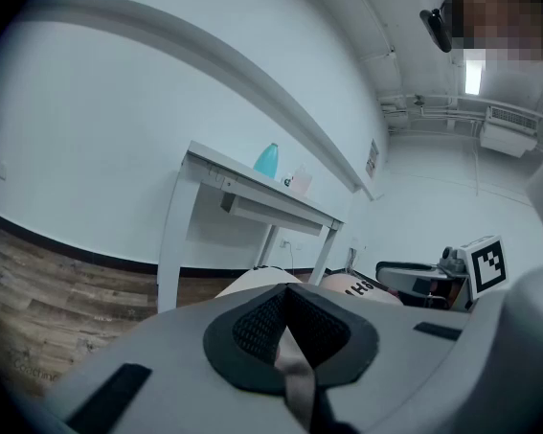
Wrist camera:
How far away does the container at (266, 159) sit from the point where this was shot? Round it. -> about 0.46 m
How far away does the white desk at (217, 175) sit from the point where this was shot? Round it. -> about 0.33 m
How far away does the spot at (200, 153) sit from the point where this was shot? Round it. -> about 0.28 m
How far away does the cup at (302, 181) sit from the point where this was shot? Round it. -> about 0.55 m
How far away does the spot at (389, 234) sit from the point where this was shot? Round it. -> about 2.02 m
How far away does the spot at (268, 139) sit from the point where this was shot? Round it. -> about 1.04 m
